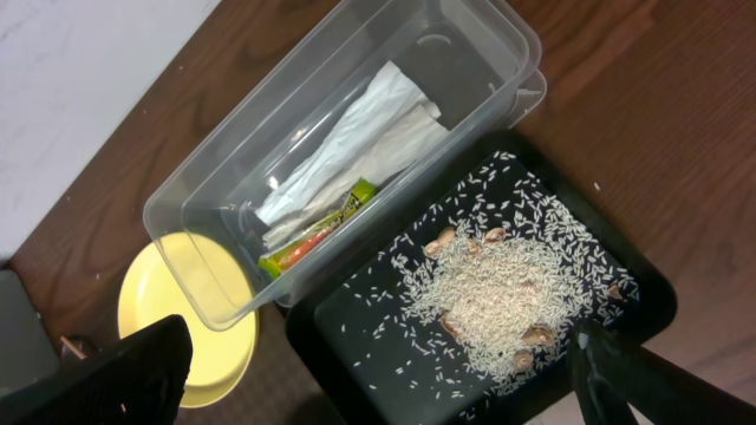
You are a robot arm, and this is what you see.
Q1. Does the yellow plate located at x=154, y=299 lie left or right of the jaws?
(A) left (B) right
A1. A

Q2. Along the gripper's pointing direction, would the yellow plate located at x=154, y=299 lie beyond a 200 mm advance?
(A) Yes (B) No
A2. A

